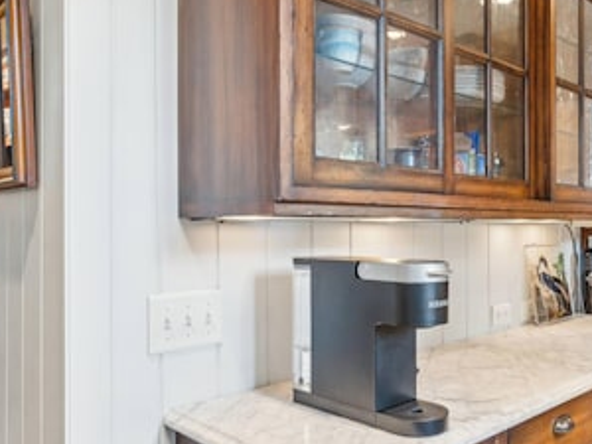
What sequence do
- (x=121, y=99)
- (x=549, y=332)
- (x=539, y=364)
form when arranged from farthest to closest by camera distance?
(x=549, y=332), (x=539, y=364), (x=121, y=99)

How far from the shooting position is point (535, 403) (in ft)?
4.20

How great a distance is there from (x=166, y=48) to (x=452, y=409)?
1.00 m

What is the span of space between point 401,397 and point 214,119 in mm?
687

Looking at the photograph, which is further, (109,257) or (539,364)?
(539,364)

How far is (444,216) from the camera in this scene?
1402 mm

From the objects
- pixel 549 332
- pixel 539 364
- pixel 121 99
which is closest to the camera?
pixel 121 99

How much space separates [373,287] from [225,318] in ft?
1.39

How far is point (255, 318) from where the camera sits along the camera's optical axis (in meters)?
1.49

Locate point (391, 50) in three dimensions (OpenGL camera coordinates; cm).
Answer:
(22, 38, -131)

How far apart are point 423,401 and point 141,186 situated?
75 cm

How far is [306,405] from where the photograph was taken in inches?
51.8

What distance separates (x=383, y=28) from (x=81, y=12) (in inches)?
23.9

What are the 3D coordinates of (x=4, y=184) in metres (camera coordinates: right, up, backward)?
(-0.65, 0.09, -1.48)

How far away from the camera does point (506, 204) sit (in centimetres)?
154

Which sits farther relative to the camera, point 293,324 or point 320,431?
point 293,324

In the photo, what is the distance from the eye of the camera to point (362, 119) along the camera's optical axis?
1261 millimetres

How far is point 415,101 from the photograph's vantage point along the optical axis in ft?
4.46

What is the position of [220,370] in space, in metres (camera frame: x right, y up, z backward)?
(-0.17, -0.34, -1.43)

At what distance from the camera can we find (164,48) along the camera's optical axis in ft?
4.48

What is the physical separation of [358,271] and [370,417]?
29 centimetres

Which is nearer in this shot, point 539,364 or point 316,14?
point 316,14

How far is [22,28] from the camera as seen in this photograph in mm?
1397
